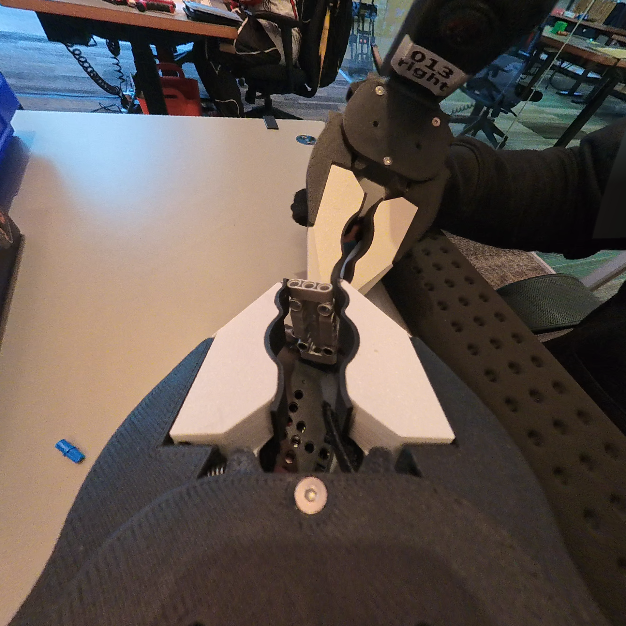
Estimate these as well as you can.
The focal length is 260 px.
Distance of the point at x=345, y=126 from the lens? I need it in centimetres. No need to be exact. Number only.

16

Distance of the point at x=103, y=23 from the lens? I need it in centimetres. No need to be exact. Number only.

97

Distance of the point at x=67, y=167 from the lens? I need it in centimetres. No need to be exact. Number only.

29

Distance of the point at x=83, y=330 from the lens? I need it in centimetres. No need to be exact. Number only.

19

Distance of the point at x=501, y=95 from the lens? I need it in centimetres. No need to be exact. Number only.

221

